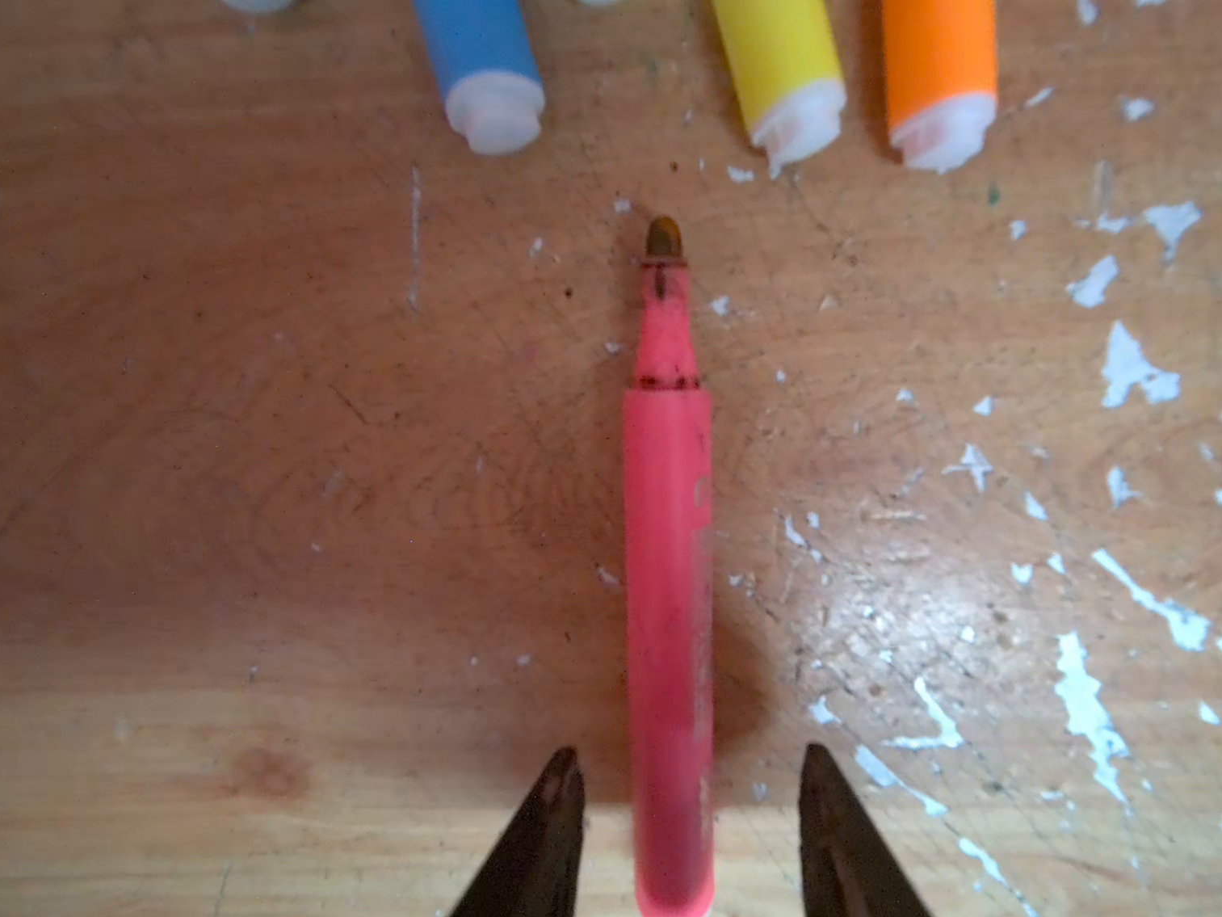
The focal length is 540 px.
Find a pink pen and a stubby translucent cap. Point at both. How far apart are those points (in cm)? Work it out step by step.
Pink pen: pixel (665, 401), depth ≈ 8.7 cm
Stubby translucent cap: pixel (498, 98), depth ≈ 8.2 cm
Offset across the image ≈ 4.9 cm
Depth offset = 8.7 - 8.2 = 0.5 cm
Straight-line distance = √(offset across the image² + depth offset²) = √(4.9² + 0.5²) = 4.9 cm
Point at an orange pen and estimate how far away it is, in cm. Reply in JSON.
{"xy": [939, 35], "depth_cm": 8.0}
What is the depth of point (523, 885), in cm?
6.7
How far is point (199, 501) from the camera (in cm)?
10.3
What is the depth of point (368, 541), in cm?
10.4
